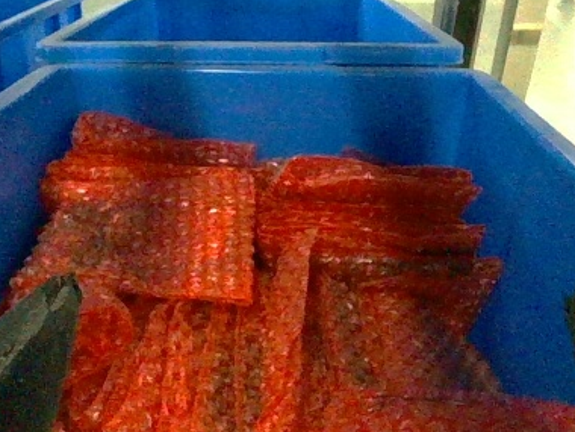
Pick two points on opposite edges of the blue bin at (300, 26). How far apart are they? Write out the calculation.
Physical size ≈ 35.4 cm
Endpoints: (68, 26), (432, 26)
Size in pixels = 432 − 68 = 364 px
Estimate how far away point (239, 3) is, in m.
0.921
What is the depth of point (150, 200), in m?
0.401
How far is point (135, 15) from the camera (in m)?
0.793
